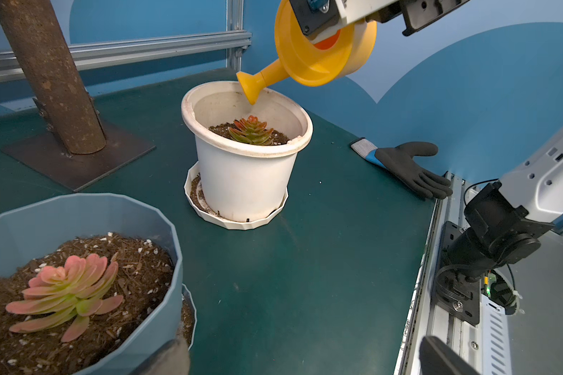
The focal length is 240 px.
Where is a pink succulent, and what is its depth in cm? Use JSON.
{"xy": [63, 288], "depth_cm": 16.6}
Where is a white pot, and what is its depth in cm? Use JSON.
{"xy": [245, 174], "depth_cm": 29.1}
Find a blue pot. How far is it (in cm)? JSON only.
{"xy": [115, 225], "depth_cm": 21.5}
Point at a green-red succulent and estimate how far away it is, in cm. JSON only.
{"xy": [251, 131], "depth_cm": 31.7}
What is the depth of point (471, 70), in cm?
51.0
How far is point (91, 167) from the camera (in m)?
0.360
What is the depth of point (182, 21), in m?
0.563
